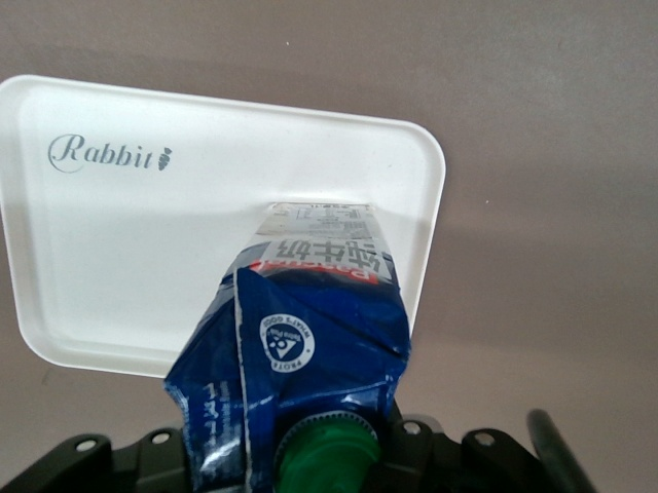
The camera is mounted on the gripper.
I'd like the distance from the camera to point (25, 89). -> 260 millimeters.
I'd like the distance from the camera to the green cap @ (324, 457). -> 94 millimeters.
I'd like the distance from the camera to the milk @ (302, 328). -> 113 millimeters.
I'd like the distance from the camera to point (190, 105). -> 263 millimeters.
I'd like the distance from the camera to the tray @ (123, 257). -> 299 millimeters.
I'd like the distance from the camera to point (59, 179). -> 280 millimeters.
